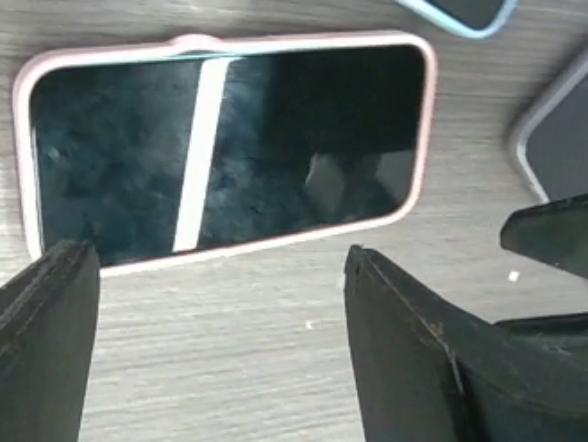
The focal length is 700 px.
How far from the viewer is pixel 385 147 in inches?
10.51

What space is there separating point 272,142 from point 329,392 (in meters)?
0.133

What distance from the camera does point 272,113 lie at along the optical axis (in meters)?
0.238

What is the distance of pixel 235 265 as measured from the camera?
0.270 meters

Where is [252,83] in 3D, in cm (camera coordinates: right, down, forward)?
(-1.4, -4.6, 23.0)

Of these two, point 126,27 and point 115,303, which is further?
point 115,303

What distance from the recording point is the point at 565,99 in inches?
12.07

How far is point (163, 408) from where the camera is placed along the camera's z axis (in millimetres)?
281

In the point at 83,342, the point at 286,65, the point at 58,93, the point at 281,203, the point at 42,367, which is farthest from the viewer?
the point at 281,203

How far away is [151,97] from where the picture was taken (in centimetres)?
21.5

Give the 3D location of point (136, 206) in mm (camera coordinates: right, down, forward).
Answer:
(-52, -5, 227)

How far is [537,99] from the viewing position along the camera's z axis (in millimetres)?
312

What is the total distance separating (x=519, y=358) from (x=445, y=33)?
0.208 metres

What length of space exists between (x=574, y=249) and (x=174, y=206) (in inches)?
5.32

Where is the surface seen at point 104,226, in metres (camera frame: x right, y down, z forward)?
(-0.062, 0.002, 0.225)

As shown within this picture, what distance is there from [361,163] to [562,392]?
0.193m

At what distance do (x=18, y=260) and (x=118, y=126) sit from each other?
0.058 metres

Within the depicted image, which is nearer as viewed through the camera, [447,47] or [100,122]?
[100,122]

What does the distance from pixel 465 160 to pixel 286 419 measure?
0.137 m

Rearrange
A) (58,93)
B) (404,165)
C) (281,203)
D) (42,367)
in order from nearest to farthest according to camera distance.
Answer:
(42,367) < (58,93) < (281,203) < (404,165)

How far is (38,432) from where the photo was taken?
0.338 feet

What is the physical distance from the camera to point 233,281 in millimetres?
272

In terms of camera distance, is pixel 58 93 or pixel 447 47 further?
pixel 447 47
